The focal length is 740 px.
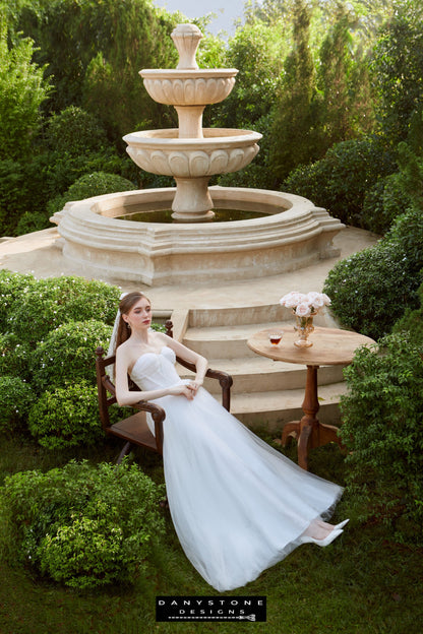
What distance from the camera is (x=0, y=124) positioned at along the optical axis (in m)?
15.1

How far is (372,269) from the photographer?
7.76 metres

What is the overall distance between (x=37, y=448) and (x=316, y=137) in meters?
8.75

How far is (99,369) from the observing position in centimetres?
554

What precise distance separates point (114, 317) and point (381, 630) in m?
3.90

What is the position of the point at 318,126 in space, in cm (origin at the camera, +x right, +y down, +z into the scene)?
(192, -340, 1317)

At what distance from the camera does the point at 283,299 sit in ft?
19.5

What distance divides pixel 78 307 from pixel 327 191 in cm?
606

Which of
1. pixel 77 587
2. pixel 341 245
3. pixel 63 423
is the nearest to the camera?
pixel 77 587

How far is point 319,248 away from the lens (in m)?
9.95

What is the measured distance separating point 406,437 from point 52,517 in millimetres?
2325

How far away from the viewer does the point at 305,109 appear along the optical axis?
12992mm

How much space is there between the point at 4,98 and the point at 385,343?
39.1 ft

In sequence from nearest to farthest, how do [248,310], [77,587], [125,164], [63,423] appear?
[77,587] → [63,423] → [248,310] → [125,164]

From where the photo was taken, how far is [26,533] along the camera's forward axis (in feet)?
15.4

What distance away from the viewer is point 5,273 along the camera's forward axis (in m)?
7.86

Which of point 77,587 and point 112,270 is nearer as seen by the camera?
point 77,587

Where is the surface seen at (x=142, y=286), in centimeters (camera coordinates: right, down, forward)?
(-83, -37, 888)

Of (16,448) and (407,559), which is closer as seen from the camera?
(407,559)

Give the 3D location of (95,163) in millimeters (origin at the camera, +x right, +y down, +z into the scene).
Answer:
(-2443, -3233, 15484)

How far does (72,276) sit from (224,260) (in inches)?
84.2

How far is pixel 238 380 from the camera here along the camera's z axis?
22.8 ft

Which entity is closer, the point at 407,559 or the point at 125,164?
the point at 407,559
